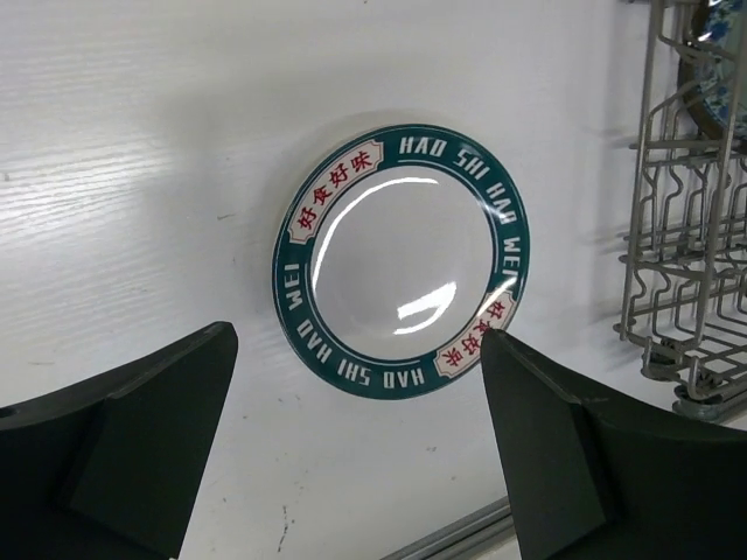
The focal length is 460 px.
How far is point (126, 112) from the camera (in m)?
0.230
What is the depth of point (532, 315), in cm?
36.0
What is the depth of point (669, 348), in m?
0.372
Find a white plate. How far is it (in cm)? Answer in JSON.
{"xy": [400, 259], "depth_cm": 29.8}
